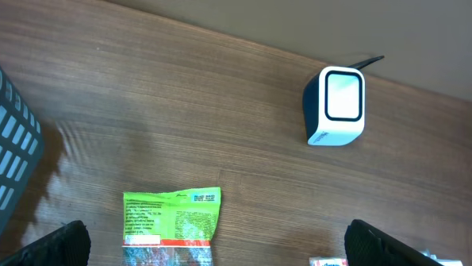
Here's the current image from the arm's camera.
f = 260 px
Input: What is the depth gap between the gripper fingertips and the white barcode scanner at 333,94, along the approach direction only?
Output: Approx. 35.0 centimeters.
Input: Along the viewing direction, how far away is the green snack bag at 171,218?
Output: Approx. 36.3 centimeters.
Input: Sideways move to line up with the green snack bag at 171,218, please.
Output: Left: 6.4 centimeters.
